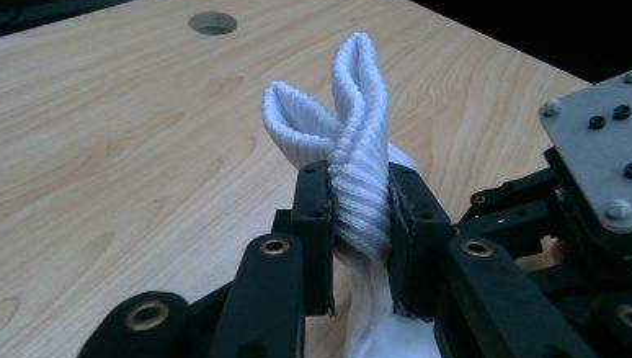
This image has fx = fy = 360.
Tell me the distance from the viewpoint to the spot at <23, 267>. I need it in centimeters. Answer: Approx. 19.2 cm.
please estimate depth for the spot at <343, 8>
I need it in centimeters. Answer: Approx. 43.5 cm.
I'd like the distance from the camera to the spot at <314, 277>. I need it in centimeters. Answer: Approx. 7.9 cm.
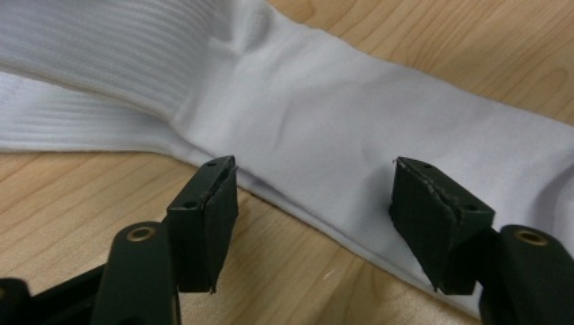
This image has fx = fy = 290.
Tell me the distance from the viewpoint to the spot at <65, 237>. I need it in centimeters. Answer: Approx. 10.2 cm.
please estimate depth for the spot at <320, 241>
I need it in centimeters. Answer: Approx. 10.3 cm.
I'd like the distance from the camera to the spot at <525, 249>. I need it in centimeters. Answer: Approx. 5.8 cm.
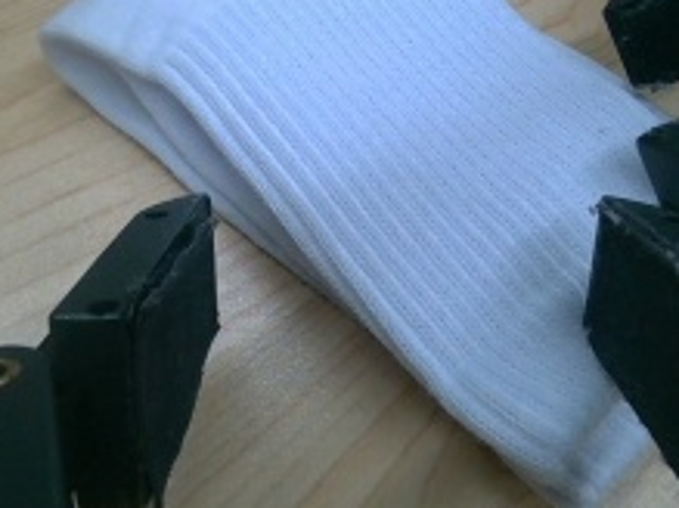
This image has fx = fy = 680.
Tell me the distance from the viewpoint to the spot at <274, 66>. I need it in centimeters. Answer: Approx. 12.6 cm.
please estimate depth for the spot at <677, 410>
I need it in centimeters. Answer: Approx. 7.5 cm.
I'd like the distance from the camera to the spot at <209, 230>. I need it in centimeters. Answer: Approx. 9.1 cm.
